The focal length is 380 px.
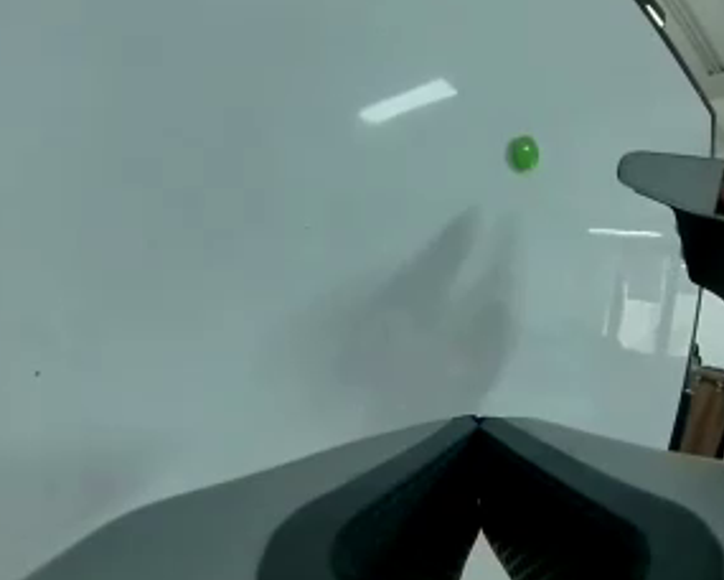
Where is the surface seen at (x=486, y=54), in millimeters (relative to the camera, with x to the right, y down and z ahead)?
(92, -190, 261)

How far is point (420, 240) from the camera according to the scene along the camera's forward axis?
264 mm

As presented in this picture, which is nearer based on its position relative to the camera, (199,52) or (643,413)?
(199,52)

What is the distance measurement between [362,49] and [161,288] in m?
0.183

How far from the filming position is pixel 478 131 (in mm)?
270

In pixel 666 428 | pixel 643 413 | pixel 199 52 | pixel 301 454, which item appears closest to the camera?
pixel 199 52

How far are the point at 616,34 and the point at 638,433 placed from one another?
58.3 cm

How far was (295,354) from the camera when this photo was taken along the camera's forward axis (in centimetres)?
24.0

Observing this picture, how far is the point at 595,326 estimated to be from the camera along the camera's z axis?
0.376 m

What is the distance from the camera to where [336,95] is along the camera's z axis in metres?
0.222

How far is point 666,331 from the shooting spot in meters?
0.479

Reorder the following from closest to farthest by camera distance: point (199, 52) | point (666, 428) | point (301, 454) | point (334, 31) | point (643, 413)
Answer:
point (199, 52), point (334, 31), point (301, 454), point (643, 413), point (666, 428)

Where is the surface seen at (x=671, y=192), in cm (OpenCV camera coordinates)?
(17.3, -5.2, 16.5)

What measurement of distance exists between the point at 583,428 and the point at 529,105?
1.201 ft

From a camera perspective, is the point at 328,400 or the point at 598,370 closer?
the point at 328,400

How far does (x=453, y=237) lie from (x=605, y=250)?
223 millimetres

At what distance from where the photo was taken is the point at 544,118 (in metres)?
0.298

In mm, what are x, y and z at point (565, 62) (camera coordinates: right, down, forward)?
(193, -228, 302)

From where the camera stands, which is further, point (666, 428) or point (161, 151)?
point (666, 428)

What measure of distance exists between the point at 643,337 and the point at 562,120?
335mm

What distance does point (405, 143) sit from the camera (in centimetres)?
24.7

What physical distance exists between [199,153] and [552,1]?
1.161ft

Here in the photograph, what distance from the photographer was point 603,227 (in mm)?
360
